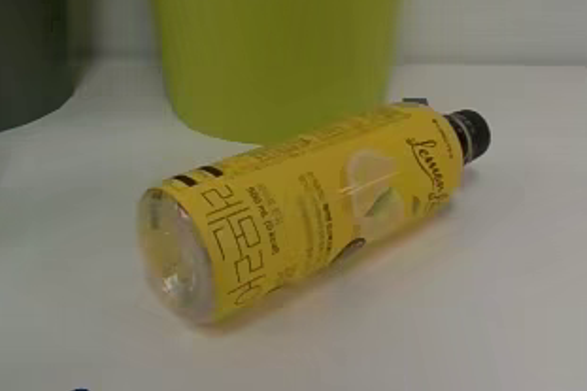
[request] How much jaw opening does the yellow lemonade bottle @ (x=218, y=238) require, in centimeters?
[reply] 5.8
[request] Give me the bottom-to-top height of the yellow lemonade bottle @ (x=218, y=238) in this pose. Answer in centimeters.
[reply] 6.4
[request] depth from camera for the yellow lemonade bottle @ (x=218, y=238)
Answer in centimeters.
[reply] 29.1
